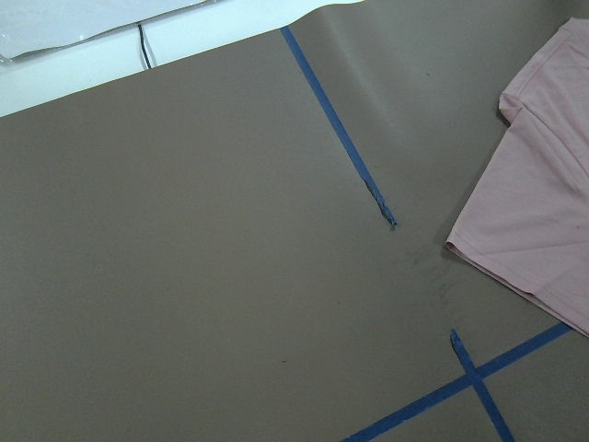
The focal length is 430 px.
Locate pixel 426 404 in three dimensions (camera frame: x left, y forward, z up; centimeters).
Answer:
(-11.1, 36.2, -15.3)

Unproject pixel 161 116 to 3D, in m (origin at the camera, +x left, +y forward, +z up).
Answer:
(0.134, 0.430, 0.108)

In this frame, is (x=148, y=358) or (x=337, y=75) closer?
(x=148, y=358)

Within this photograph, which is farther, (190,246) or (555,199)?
(555,199)

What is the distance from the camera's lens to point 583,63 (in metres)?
0.487

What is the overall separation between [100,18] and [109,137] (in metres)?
0.270

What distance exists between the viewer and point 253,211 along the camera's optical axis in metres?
0.406

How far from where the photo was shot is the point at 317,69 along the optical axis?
0.460 metres

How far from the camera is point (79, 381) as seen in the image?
35.0 cm

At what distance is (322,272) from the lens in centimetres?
39.1

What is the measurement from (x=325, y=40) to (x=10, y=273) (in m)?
0.388

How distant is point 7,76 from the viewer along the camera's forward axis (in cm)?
55.2

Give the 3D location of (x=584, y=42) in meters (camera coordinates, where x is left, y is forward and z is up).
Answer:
(-0.339, 0.496, 0.211)

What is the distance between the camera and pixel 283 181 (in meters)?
0.417

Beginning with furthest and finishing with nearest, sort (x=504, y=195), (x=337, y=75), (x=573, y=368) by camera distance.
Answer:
(x=337, y=75) > (x=504, y=195) > (x=573, y=368)

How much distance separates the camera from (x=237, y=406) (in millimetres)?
352

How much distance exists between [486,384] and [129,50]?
57.4 centimetres

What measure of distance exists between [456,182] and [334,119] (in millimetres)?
138

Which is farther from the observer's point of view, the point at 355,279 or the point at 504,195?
the point at 504,195

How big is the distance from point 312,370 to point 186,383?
106 millimetres

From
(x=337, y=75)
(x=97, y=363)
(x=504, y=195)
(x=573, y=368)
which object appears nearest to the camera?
(x=97, y=363)

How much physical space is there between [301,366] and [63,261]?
0.750 ft

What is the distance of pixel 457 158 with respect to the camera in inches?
17.24
